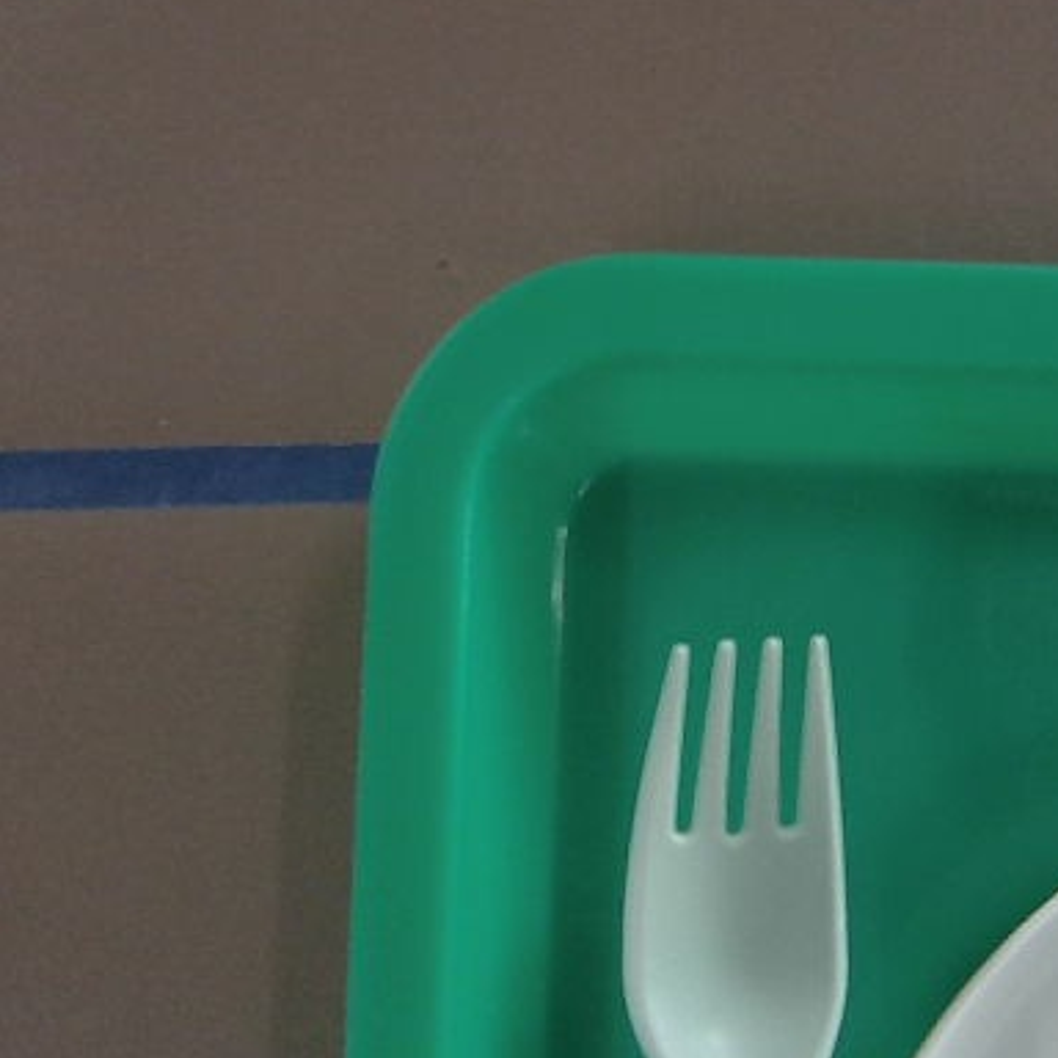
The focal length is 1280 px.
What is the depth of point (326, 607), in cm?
21.2
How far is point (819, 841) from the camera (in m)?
0.17
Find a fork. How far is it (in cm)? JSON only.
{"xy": [731, 910], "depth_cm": 16.5}
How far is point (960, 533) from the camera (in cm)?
20.7
